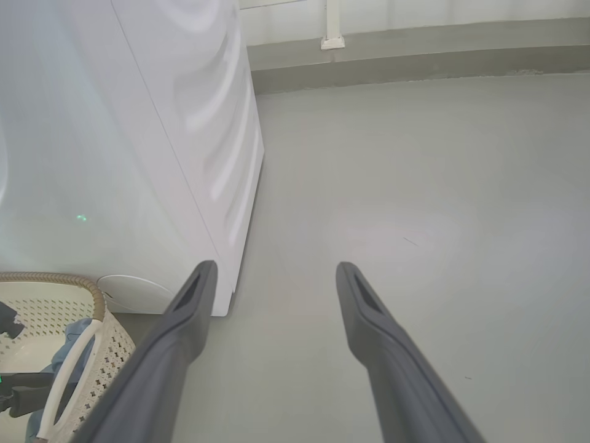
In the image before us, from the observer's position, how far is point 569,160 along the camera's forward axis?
612 millimetres

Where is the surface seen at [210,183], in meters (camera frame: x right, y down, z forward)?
(-0.105, -0.047, 0.373)

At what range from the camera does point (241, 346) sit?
40.5cm

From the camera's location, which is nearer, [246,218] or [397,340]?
[397,340]

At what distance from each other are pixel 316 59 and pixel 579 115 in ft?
2.140

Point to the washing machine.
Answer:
(77,154)

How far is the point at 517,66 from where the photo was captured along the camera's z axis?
0.880m

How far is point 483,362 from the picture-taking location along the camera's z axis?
0.369 meters

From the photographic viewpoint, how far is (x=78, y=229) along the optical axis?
0.286 m

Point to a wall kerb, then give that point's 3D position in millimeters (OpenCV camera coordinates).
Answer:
(428, 55), at (357, -445, 875)

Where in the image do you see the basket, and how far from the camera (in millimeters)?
(29, 279), 352 millimeters

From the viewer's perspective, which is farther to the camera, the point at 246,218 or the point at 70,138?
the point at 246,218

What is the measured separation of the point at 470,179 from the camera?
599mm

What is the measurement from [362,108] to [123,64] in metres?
0.691

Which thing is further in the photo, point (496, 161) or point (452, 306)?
point (496, 161)

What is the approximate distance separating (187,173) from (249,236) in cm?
26.0

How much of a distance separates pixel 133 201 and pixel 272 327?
0.263 metres

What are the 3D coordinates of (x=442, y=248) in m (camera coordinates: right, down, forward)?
(0.232, 0.044, 0.495)

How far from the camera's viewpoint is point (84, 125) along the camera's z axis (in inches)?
7.88

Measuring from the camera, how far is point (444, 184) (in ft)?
1.956
